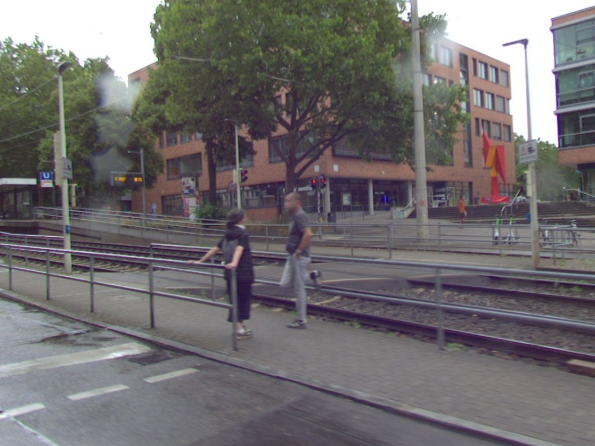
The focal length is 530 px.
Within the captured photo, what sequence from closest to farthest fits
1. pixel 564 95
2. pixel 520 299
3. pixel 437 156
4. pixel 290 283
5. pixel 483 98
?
pixel 290 283 < pixel 520 299 < pixel 437 156 < pixel 564 95 < pixel 483 98

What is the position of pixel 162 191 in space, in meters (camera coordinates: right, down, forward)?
(-14.48, -3.34, 58.10)

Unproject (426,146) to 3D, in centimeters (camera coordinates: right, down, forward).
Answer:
(564, -327, 2286)

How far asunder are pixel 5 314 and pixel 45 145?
46995 mm

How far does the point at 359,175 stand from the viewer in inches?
1679

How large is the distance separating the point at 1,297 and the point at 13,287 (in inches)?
75.5

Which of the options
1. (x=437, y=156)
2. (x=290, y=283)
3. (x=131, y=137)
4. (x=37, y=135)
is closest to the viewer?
(x=290, y=283)

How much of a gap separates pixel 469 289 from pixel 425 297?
866 mm

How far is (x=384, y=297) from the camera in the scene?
1083 cm

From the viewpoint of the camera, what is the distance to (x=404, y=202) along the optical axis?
5003cm

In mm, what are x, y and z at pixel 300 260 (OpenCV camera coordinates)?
(52, 463, 6773)

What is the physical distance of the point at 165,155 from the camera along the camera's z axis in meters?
57.4

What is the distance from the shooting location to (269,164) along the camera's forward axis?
45.2m

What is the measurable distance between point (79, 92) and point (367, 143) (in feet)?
87.5

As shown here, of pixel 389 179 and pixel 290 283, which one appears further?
pixel 389 179

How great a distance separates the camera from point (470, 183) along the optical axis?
55274 millimetres

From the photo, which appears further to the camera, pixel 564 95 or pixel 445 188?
pixel 445 188

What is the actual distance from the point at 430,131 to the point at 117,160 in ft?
89.2

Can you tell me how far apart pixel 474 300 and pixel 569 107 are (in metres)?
36.0

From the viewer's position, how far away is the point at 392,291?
11160 millimetres

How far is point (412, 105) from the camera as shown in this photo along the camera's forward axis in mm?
26122

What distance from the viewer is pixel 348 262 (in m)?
6.83
